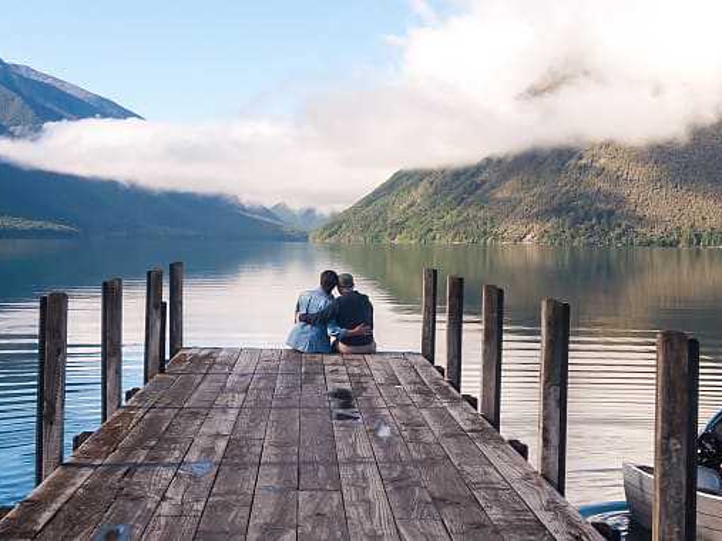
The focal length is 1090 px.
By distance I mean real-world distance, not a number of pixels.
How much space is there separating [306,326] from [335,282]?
917 mm

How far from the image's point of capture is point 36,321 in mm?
38492

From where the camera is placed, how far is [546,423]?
1091 cm

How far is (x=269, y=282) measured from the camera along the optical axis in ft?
233

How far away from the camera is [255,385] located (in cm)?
1491

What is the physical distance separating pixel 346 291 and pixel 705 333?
82.1ft

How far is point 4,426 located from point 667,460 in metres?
13.4

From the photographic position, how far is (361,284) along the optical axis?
72069 mm

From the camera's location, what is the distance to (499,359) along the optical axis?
14.1 metres

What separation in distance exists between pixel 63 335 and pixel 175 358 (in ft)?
25.0

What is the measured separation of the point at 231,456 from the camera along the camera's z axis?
1000 centimetres

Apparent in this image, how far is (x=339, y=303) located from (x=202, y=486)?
10153 millimetres

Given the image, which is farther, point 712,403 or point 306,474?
point 712,403

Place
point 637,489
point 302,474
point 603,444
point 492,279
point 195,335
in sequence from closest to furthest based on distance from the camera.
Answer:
point 302,474 → point 637,489 → point 603,444 → point 195,335 → point 492,279

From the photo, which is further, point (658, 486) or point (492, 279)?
point (492, 279)

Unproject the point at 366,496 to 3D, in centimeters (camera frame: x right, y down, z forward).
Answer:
(4, 178, 865)

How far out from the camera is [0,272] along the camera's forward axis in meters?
76.1

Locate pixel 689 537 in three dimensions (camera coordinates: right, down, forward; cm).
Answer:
(240, 196, 817)

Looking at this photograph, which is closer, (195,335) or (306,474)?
(306,474)

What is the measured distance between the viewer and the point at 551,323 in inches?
438

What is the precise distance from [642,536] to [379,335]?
24310mm

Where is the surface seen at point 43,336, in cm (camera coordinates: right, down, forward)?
(-318, 66, 1077)

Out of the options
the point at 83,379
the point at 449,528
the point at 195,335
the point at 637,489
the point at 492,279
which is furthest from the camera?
the point at 492,279
